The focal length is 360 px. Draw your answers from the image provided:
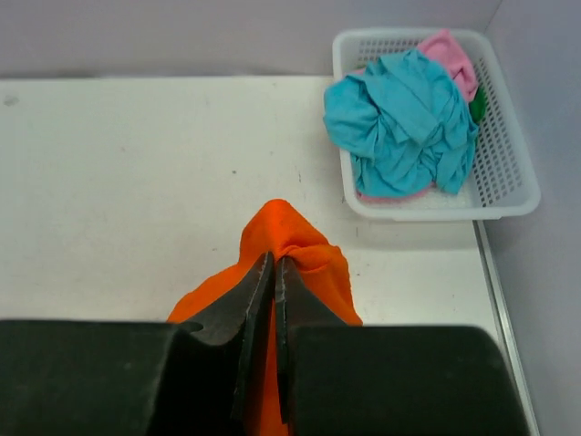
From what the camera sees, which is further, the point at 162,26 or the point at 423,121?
the point at 162,26

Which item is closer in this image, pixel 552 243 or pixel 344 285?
pixel 344 285

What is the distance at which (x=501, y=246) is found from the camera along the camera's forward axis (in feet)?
1.838

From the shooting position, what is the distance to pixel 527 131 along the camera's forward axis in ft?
1.665

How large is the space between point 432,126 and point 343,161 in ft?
0.453

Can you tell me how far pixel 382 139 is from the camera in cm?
52.4

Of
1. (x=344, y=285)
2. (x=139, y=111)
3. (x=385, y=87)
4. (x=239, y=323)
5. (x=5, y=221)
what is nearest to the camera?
(x=239, y=323)

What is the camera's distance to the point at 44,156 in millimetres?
628

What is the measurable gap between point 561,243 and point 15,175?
840 mm

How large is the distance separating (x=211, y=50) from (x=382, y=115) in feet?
1.136

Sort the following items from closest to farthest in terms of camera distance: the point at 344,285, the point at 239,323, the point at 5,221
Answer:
the point at 239,323, the point at 344,285, the point at 5,221

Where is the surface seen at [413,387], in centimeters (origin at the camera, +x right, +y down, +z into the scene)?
(1.1, 1.5, 3.1)

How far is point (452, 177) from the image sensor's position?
1.846ft

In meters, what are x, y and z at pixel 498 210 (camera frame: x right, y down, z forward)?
(0.272, -0.010, 0.465)

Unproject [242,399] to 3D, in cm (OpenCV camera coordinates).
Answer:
(-0.8, 3.1, 6.1)

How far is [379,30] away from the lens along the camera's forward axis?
60.5 cm

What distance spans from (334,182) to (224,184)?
183 millimetres

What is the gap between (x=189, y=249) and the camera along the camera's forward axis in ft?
1.820

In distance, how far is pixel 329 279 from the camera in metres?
0.153

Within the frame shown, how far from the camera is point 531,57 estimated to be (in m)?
0.500

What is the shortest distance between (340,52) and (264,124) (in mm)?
176

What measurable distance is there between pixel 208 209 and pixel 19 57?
47.4cm

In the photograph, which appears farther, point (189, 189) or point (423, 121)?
point (189, 189)
